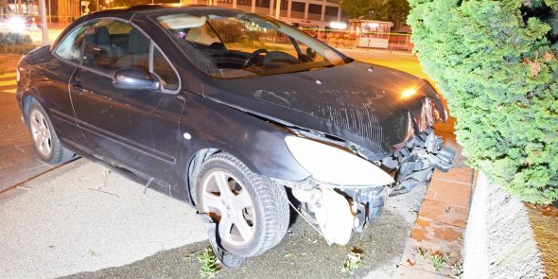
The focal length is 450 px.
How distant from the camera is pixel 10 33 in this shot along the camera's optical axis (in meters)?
17.5

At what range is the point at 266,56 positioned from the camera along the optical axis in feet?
13.0

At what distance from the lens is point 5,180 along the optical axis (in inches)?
175

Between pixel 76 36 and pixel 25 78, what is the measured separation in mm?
867

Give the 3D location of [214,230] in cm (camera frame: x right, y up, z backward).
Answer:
(-45, -63, -312)

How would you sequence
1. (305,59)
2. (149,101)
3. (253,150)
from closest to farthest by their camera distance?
(253,150), (149,101), (305,59)

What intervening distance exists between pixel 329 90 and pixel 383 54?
24214mm

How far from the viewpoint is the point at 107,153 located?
3.88 metres

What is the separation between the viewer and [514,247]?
7.47 feet

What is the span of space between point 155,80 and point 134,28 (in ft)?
2.37

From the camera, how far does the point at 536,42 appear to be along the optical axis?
2893 mm

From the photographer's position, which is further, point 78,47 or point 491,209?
point 78,47

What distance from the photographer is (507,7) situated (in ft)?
9.35

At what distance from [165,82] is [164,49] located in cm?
30

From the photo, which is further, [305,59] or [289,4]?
[289,4]

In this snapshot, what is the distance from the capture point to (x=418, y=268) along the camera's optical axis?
9.64 feet

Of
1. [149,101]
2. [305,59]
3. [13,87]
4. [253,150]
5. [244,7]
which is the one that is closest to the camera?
[253,150]

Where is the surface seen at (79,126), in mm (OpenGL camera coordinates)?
(-1788, 120, -4029)

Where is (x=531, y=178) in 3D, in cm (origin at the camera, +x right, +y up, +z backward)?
(151, -23, -266)

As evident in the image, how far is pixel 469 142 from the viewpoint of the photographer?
3.24m

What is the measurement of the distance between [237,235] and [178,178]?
615mm

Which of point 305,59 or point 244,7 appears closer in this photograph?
point 305,59

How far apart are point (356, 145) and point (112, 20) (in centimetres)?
258
